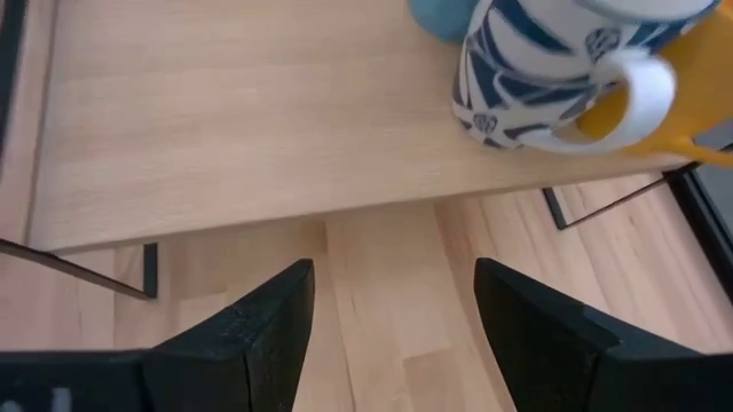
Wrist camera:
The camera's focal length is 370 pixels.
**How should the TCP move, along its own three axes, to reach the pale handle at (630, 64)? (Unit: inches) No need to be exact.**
Right by 4 in, up by 2 in, forward by 2 in

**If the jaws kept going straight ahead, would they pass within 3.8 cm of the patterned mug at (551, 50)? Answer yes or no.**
No

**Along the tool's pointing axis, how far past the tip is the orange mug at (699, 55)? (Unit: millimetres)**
85 mm

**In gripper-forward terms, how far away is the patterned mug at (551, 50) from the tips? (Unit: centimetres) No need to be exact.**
7 cm

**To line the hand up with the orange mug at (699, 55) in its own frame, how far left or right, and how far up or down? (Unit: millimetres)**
Right by 141 mm, up by 62 mm

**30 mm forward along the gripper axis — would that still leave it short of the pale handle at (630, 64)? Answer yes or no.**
Yes

